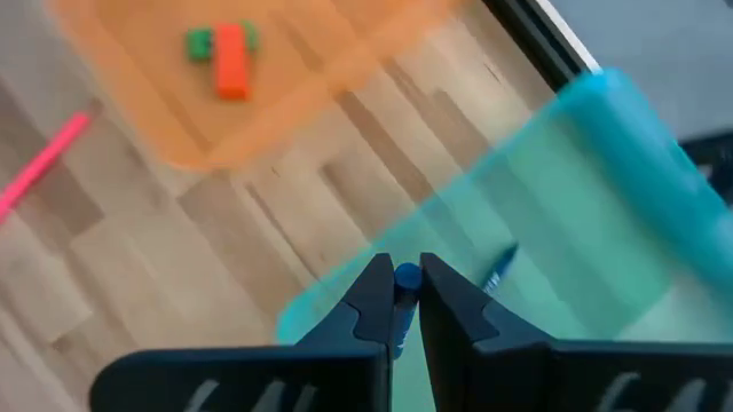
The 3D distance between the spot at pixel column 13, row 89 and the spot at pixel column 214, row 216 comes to 17 cm.
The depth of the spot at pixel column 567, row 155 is 28 cm.
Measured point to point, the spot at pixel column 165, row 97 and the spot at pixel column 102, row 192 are 8 cm apart.
